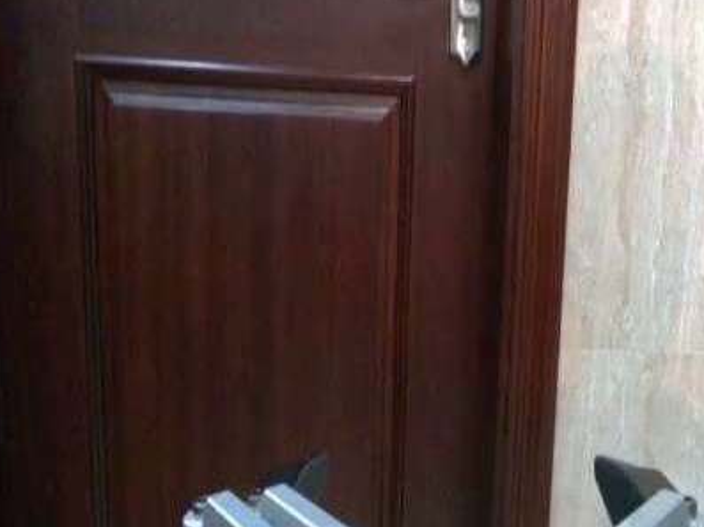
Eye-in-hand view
The camera sees the point at 86,382 at a depth of 33 inches.
From the lens, the point at 662,9 is about 27 inches away.
From the camera, the point at 252,385 is more distant than the point at 612,160 by 6 inches.
The z-distance from the camera to the point at 458,274 is 32 inches.
The point at 197,210 lies at roughly 32 inches from the camera.
